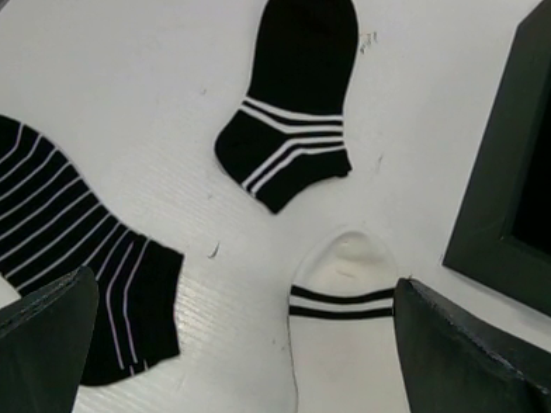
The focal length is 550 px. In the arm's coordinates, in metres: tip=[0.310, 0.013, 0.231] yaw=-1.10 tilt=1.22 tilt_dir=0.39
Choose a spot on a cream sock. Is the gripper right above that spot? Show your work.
Cream sock: at (345, 409)
Going straight down, the gripper lands at: (185, 357)
Error right in the image ≈ 0.105 m
Error up in the image ≈ -0.029 m
Image right, in the arm's axes = (cos(yaw), sin(yaw)) = (cos(-1.10), sin(-1.10)) = (0.454, -0.891)
Image up, in the arm's axes = (-sin(yaw), cos(yaw)) = (0.891, 0.454)
Move = error right · image right + error up · image up = 0.105 · (0.454, -0.891) + (-0.029) · (0.891, 0.454) = (0.022, -0.107) m
Goal = tip + move = (0.310, 0.013) + (0.022, -0.107) = (0.332, -0.094) m
Length of the move = √(0.022² + (-0.107)²) = 0.109 m
Lined up (within 0.02 m)? 0.109 ≥ 0.02, so no
